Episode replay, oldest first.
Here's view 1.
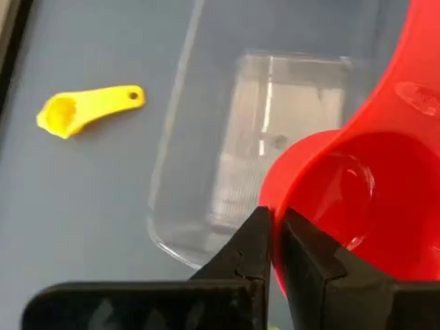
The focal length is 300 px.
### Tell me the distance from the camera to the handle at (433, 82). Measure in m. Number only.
0.094

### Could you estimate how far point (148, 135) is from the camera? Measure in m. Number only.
0.378

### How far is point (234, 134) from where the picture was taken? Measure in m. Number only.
0.345

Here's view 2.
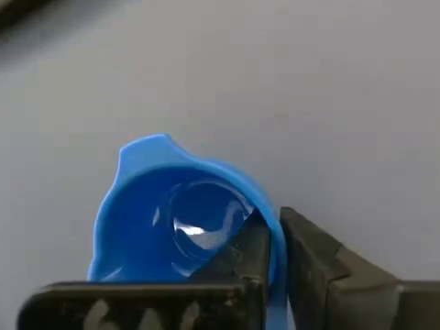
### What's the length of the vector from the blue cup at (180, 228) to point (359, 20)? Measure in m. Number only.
0.125

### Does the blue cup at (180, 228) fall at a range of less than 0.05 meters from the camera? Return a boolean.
False

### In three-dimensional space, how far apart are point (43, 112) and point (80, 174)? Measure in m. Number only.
0.042

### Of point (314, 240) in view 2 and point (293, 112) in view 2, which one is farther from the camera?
point (293, 112) in view 2

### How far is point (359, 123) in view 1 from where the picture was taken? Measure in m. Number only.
0.096

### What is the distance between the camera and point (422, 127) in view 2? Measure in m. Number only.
0.129

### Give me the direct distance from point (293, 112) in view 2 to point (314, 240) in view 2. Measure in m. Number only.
0.083

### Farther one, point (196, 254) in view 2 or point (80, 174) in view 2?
point (80, 174) in view 2

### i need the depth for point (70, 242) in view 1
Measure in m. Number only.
0.386

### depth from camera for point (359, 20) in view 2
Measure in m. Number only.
0.134

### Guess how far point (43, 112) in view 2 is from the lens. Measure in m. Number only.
0.178

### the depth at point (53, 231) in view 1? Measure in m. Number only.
0.395

